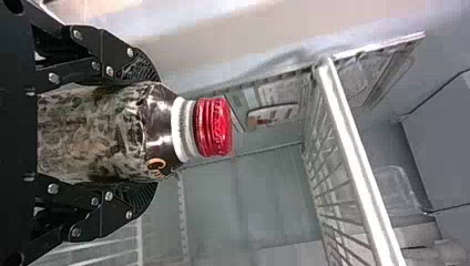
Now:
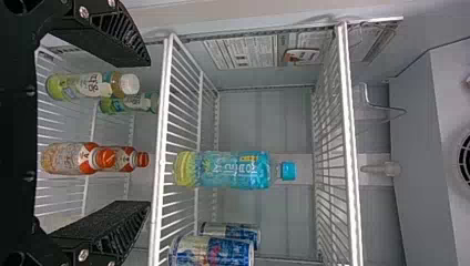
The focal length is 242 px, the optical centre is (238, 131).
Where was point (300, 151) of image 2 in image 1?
[304, 237]
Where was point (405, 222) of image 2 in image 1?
out of view
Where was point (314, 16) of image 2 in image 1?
[272, 57]
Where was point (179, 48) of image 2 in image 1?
hidden
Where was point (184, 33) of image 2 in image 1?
hidden
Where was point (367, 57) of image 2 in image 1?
[370, 98]
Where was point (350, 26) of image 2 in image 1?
[339, 62]
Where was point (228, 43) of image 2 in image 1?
hidden
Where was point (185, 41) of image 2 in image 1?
hidden
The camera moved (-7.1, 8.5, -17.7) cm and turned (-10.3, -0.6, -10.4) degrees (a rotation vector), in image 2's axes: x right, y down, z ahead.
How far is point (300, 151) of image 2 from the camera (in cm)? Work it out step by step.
Same point in image 1: (304, 237)
Lens distortion: small
Corrected for the turn = (304, 237) rotated by (10.3, 0.6, 10.4) degrees = (287, 198)
Disparity in y = 198 - 151 = 47 px
Pixels from centre = 198 - 131 = 67 px
Depth = (focal length * move down - pixels from centre * move ahead) / disparity = (242 * 8.5 - 67 * (-17.7)) / 47 = (2057 - (-1185.9)) / 47 = 3242.9 / 47 = 69.0 cm
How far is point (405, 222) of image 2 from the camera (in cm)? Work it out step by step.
Same point in image 1: out of view, so can't triangulate
Estimated depth ~ 55.4 cm
